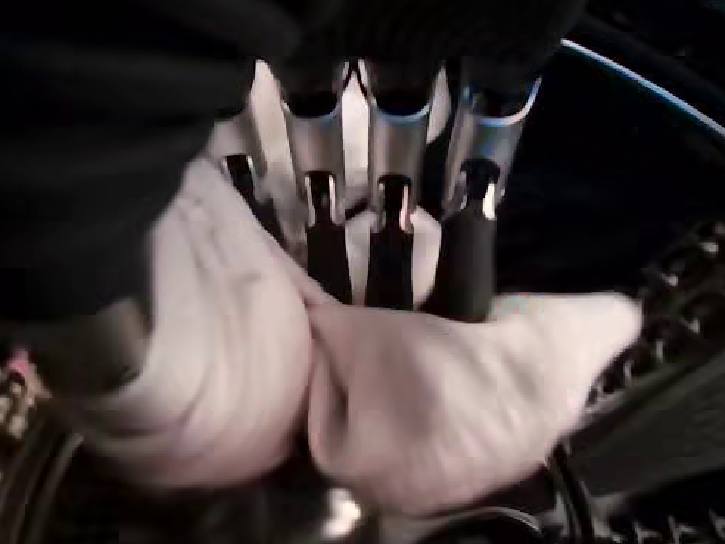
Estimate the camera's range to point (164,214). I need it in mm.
85
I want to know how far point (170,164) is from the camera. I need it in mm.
69
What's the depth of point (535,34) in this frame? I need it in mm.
83
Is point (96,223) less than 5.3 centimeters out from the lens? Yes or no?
No
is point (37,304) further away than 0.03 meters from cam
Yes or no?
Yes
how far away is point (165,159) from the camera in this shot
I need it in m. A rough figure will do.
0.07
